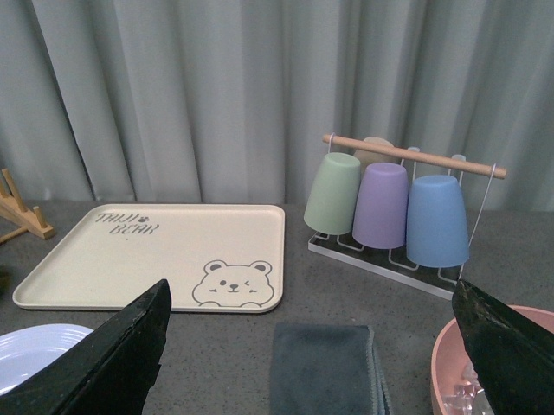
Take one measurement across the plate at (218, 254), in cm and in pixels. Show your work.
Real size ≈ 38.6 cm
Edge pixels: (46, 256), (283, 259)
Size in pixels = √((283 − 46)² + (259 − 256)²) = 237 px
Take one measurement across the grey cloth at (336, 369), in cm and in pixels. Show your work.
Real size ≈ 11.8 cm
Edge pixels: (271, 369), (380, 369)
Size in pixels = 380 − 271 = 109 px
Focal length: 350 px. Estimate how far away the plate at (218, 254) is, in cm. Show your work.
Distance from the camera = focal length × real size ÷ size in pixels = 350 × 38.6 ÷ 237 = 57.0 cm
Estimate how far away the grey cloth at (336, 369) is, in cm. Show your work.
Distance from the camera = focal length × real size ÷ size in pixels = 350 × 11.8 ÷ 109 = 37.9 cm
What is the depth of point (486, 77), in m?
0.609
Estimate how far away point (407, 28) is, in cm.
55.1
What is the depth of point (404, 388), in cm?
35.9
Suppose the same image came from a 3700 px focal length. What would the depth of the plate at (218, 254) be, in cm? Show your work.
Distance from the camera = focal length × real size ÷ size in pixels = 3700 × 38.6 ÷ 237 = 602.6 cm
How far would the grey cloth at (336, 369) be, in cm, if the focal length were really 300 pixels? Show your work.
Distance from the camera = focal length × real size ÷ size in pixels = 300 × 11.8 ÷ 109 = 32.5 cm
